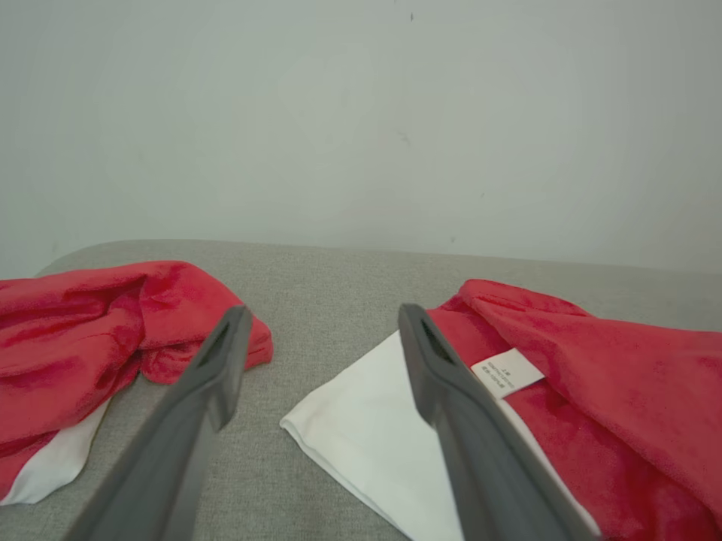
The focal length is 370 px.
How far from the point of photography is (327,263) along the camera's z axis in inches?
14.98

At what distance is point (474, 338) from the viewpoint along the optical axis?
10.33 inches

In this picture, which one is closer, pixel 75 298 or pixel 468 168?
pixel 75 298

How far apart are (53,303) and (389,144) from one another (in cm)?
52.4

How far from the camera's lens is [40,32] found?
0.455 m

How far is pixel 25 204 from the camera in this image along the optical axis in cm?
57.6

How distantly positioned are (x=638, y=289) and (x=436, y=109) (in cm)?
36.7

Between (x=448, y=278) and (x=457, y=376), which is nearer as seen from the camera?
(x=457, y=376)

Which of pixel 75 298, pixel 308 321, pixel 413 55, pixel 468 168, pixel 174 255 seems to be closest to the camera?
pixel 75 298

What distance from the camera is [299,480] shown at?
0.600ft

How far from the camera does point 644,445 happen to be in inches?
6.82

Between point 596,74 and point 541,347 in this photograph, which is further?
point 596,74

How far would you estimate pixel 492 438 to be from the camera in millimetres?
68

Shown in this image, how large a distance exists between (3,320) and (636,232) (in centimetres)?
95.0

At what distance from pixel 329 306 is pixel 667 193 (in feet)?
2.452

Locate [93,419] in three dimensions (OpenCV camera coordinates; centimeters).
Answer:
(-14.3, 8.1, 18.3)

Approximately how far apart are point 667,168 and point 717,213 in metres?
0.174

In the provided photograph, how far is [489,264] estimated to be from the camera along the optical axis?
0.434 m

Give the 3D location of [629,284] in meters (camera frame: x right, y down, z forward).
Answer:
(0.283, 0.015, 0.427)

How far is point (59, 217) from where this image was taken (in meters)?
0.598

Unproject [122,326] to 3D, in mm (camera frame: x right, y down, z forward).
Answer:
(-138, 33, 200)

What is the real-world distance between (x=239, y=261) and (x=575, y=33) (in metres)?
0.591

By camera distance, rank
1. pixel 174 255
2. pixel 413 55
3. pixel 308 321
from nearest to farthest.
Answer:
pixel 308 321 < pixel 174 255 < pixel 413 55
